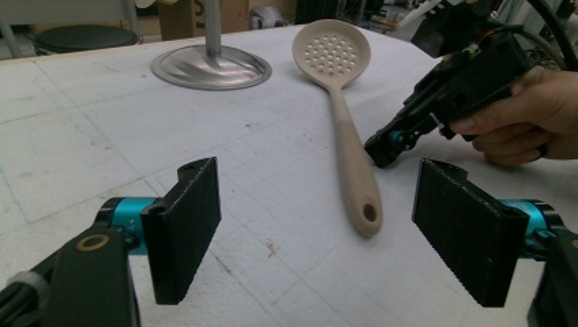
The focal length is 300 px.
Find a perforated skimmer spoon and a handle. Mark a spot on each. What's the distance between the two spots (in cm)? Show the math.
Perforated skimmer spoon: at (331, 51), depth ≈ 39.0 cm
Handle: at (360, 190), depth ≈ 19.3 cm
Gap across the image ≈ 16.6 cm
Depth gap = 39.0 - 19.3 = 19.7 cm
Distance = sqrt(gap across the image^2 + depth gap^2) = sqrt(16.6^2 + 19.7^2) = 25.8 cm
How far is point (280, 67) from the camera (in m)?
0.416
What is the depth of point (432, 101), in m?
0.221
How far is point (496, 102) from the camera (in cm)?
21.6
